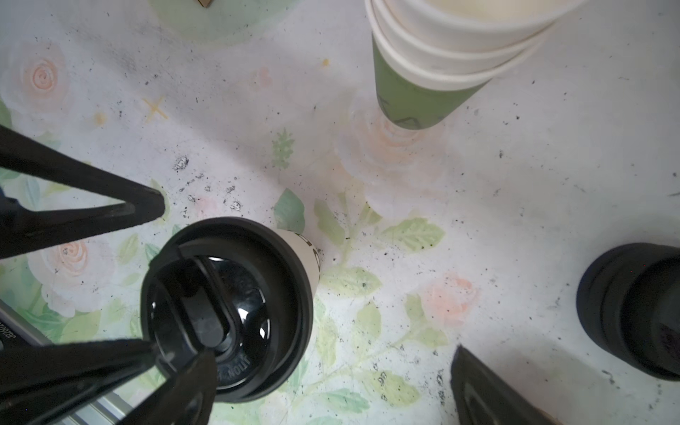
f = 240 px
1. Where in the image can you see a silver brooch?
Can't see any silver brooch.
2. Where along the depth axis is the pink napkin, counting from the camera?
Not in frame.
